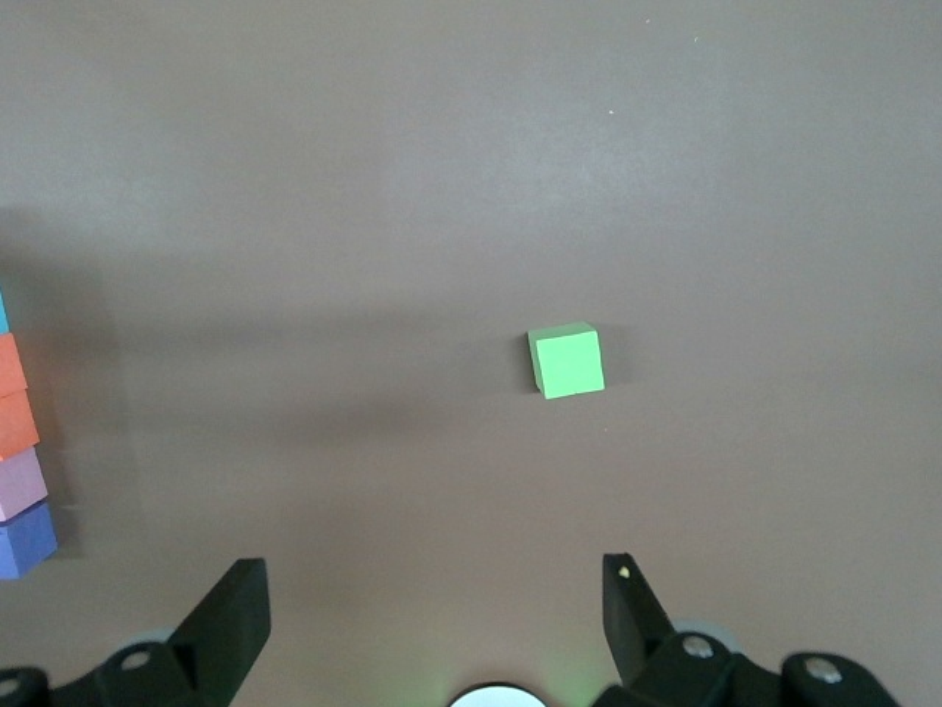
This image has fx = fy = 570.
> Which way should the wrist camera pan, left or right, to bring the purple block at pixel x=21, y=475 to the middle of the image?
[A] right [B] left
B
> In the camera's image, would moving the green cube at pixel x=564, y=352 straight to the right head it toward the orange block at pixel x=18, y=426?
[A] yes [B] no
B
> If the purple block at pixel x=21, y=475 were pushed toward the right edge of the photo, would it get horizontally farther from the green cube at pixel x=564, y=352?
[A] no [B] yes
A
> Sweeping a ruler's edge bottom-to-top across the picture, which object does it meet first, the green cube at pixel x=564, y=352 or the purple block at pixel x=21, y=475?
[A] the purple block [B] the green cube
A
